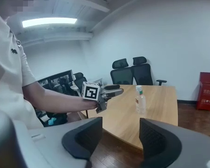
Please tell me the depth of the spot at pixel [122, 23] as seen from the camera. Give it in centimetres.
118.7 centimetres
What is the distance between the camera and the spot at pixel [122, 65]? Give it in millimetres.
1025 millimetres
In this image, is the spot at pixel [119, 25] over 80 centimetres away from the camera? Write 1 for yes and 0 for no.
1
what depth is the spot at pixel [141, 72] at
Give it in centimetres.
108.2 centimetres
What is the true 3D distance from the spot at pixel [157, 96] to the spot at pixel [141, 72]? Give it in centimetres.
70.1 centimetres
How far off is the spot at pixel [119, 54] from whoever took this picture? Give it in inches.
59.3 inches
